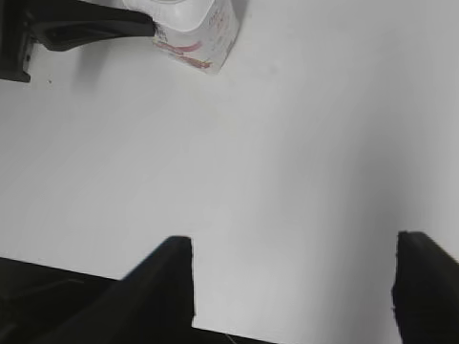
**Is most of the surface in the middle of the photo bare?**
Yes, it is

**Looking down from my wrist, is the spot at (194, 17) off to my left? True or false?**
True.

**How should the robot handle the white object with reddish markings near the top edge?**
Grip it gently around its sides and keep it upright in case it can be crushed or spilled.

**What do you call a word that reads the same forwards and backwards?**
A palindrome

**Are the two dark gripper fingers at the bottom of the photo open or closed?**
Open

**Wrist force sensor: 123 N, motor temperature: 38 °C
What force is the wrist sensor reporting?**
The wrist force sensor reports 123 N.

